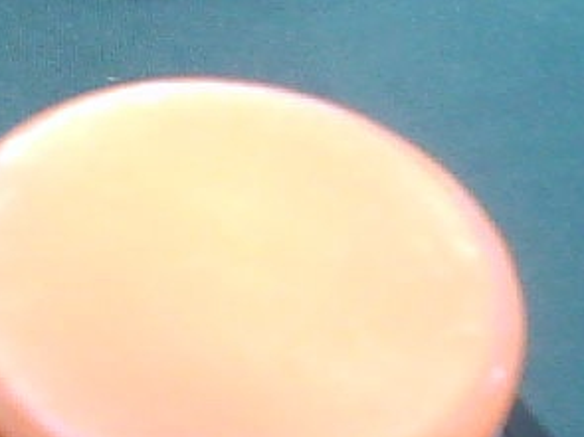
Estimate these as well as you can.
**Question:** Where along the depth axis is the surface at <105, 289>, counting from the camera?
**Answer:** That's 79mm.

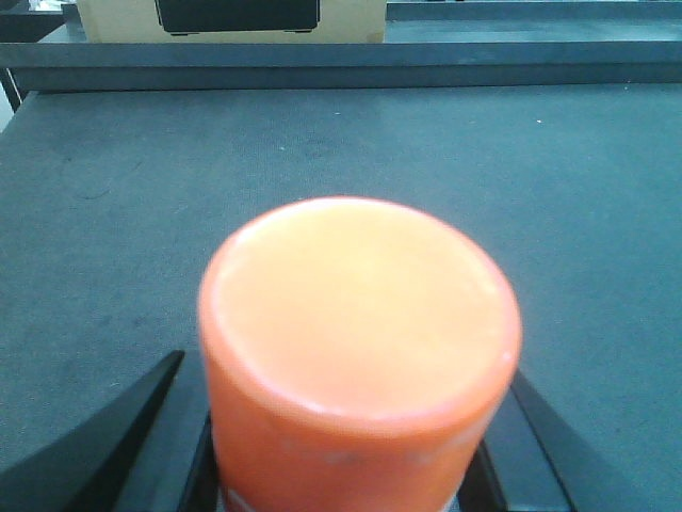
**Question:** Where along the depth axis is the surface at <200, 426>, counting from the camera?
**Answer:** That's 90mm.

